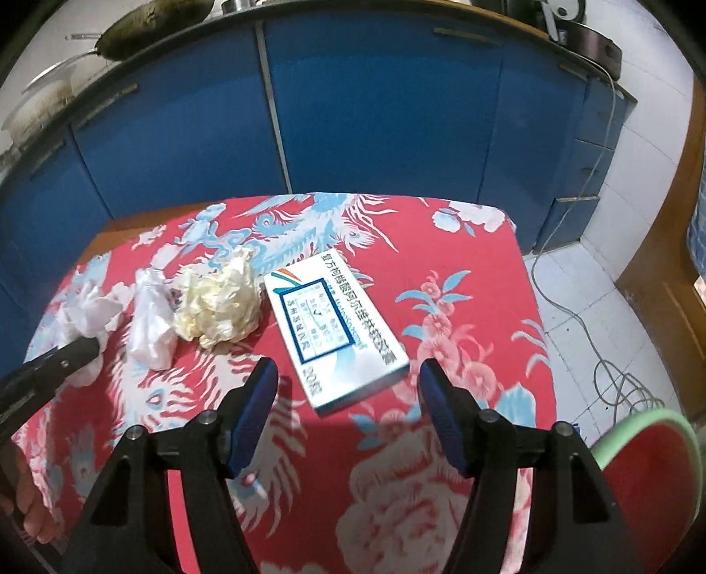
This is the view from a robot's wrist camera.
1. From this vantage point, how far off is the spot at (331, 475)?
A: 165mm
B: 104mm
B
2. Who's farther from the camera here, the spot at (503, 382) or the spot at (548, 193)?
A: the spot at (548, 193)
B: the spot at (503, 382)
A
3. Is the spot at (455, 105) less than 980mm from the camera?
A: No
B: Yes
B
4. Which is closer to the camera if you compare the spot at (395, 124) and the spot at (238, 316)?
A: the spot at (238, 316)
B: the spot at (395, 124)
A
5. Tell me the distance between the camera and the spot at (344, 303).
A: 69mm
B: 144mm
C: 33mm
B
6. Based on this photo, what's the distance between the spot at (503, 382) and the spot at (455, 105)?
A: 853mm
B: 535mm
B
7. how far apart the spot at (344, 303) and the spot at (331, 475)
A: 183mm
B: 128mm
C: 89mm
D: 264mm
C
